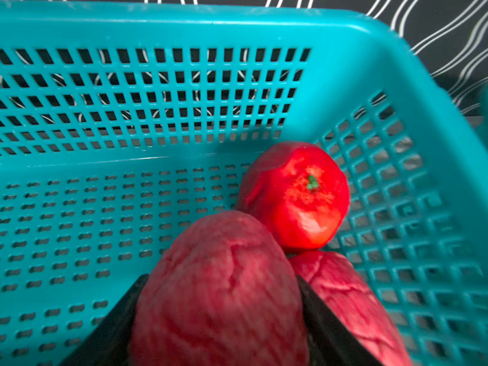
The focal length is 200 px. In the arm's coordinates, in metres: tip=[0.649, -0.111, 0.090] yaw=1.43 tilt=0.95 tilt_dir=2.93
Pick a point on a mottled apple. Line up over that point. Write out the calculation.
Mottled apple: at (217, 253)
Where the gripper would land: (224, 288)
Gap right in the image ≈ -0.006 m
Gap up in the image ≈ 0.010 m
Image right, in the arm's axes = (cos(yaw), sin(yaw)) = (cos(1.43), sin(1.43)) = (0.140, 0.990)
Image up, in the arm's axes = (-sin(yaw), cos(yaw)) = (-0.990, 0.140)
Move = gap right * image right + gap up * image up = -0.006 * (0.140, 0.990) + 0.010 * (-0.990, 0.140) = (-0.011, -0.005) m
Target = tip + move = (0.649, -0.111) + (-0.011, -0.005) = (0.638, -0.116) m
Length of the move = sqrt((-0.011)^2 + (-0.005)^2) = 0.012 m
Lined up to begin with (within 0.02 m)? 0.012 < 0.02, so yes
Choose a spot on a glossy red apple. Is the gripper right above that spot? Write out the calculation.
Glossy red apple: at (295, 195)
Where the gripper would land: (224, 288)
Gap right in the image ≈ 0.040 m
Gap up in the image ≈ 0.044 m
Image right, in the arm's axes = (cos(yaw), sin(yaw)) = (cos(1.43), sin(1.43)) = (0.140, 0.990)
Image up, in the arm's axes = (-sin(yaw), cos(yaw)) = (-0.990, 0.140)
Move = gap right * image right + gap up * image up = 0.040 * (0.140, 0.990) + 0.044 * (-0.990, 0.140) = (-0.038, 0.046) m
Target = tip + move = (0.649, -0.111) + (-0.038, 0.046) = (0.611, -0.065) m
Length of the move = sqrt((-0.038)^2 + 0.046^2) = 0.060 m
Lined up (within 0.02 m)? 0.060 >= 0.02, so no
